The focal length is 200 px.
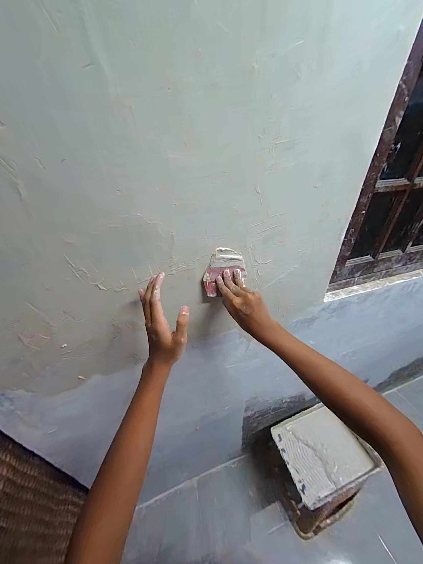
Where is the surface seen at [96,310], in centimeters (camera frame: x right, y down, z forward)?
(-22.9, 5.7, 39.3)

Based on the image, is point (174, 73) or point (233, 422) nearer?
point (174, 73)

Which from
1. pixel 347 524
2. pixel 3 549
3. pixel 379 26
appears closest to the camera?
pixel 379 26

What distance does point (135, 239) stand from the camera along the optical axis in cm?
34.9

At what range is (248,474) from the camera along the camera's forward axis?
1.09 meters

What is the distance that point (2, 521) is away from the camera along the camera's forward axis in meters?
0.55

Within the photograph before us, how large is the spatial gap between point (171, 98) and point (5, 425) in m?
0.78

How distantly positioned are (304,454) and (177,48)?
4.214 ft

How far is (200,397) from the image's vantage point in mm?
1210

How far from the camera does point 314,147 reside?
0.36m

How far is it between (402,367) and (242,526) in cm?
136.4

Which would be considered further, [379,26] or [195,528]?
[195,528]

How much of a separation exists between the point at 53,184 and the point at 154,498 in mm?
1445

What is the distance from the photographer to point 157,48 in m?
0.24

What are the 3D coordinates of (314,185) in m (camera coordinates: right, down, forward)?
(0.208, -0.195, 0.399)

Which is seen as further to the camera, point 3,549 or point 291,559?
point 291,559

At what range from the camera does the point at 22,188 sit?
0.868 ft

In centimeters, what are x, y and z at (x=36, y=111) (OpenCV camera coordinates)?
(-20.7, -20.2, 23.3)

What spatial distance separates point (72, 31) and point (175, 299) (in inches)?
15.41

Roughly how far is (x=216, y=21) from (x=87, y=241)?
33.9cm

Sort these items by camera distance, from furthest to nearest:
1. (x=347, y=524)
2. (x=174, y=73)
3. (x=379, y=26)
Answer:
1. (x=347, y=524)
2. (x=379, y=26)
3. (x=174, y=73)

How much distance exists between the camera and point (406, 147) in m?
0.50

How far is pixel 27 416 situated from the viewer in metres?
0.49
